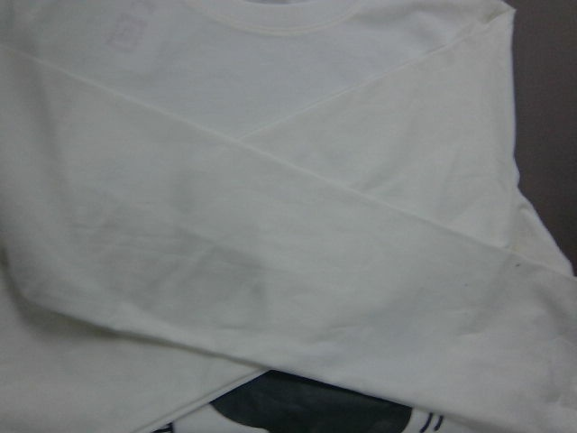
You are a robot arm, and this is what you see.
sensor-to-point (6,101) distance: 0.260 m
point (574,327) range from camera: 0.287 m
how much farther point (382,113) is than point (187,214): 0.058 m
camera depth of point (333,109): 0.312 m
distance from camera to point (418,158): 0.317 m
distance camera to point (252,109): 0.298 m
